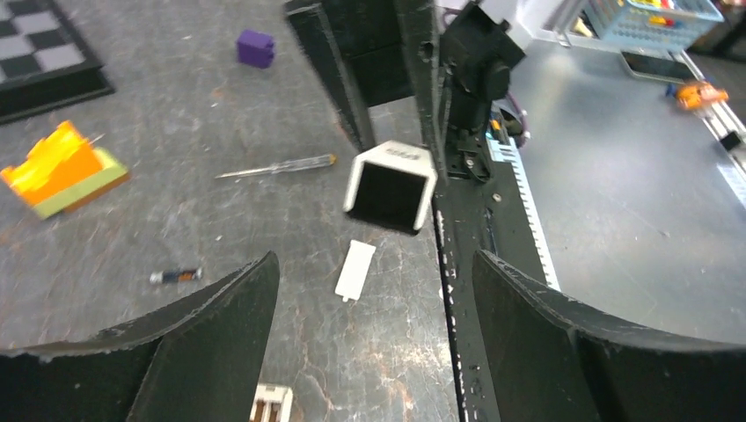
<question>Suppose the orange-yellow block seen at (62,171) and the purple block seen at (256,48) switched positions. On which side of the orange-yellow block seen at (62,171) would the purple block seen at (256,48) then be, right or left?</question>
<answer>left</answer>
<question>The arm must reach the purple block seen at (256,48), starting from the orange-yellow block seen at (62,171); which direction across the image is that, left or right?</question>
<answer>right</answer>
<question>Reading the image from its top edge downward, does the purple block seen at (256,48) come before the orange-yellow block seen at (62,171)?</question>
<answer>yes</answer>
